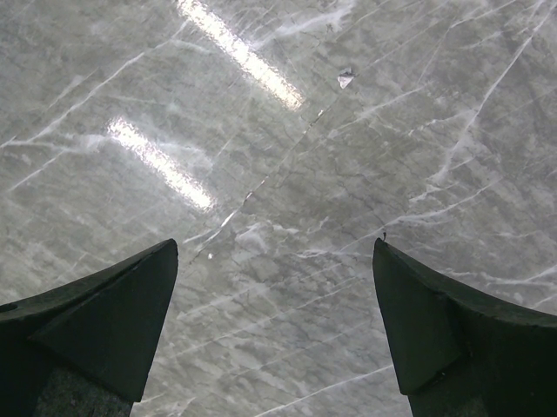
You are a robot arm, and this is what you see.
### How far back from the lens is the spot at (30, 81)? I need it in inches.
9.7 in

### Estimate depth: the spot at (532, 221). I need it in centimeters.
24.0 cm

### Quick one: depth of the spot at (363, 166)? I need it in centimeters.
24.1 cm

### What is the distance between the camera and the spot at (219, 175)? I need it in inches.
9.8 in

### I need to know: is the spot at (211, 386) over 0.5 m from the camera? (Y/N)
N

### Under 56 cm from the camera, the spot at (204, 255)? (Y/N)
Y

